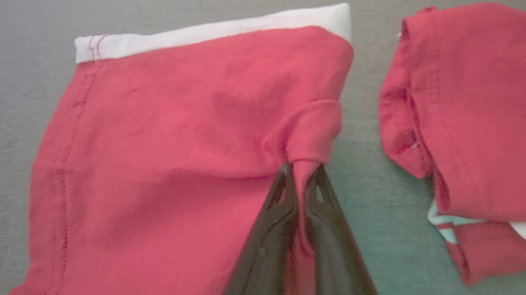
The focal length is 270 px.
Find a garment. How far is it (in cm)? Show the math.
Location: (516, 93)
Edges: (514, 9), (514, 272)
Apparent size = 272 - 9 = 263 px
Actual size ≈ 14.6 cm
Depth = focal length · actual size / apparent size = 270 · 14.6 / 263 = 15.0 cm
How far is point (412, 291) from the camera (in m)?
0.148
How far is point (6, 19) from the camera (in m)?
0.290
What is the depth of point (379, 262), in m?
0.154
